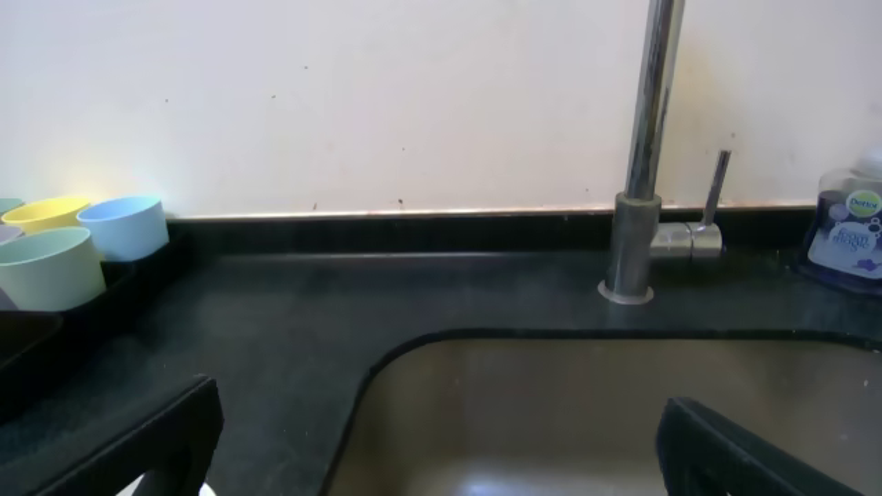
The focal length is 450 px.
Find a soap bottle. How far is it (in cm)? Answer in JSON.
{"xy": [848, 226], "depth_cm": 43.5}
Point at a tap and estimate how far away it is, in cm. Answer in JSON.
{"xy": [637, 207], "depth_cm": 39.6}
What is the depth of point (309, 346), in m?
0.382
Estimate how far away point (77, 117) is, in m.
0.509
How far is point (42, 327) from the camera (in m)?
0.369
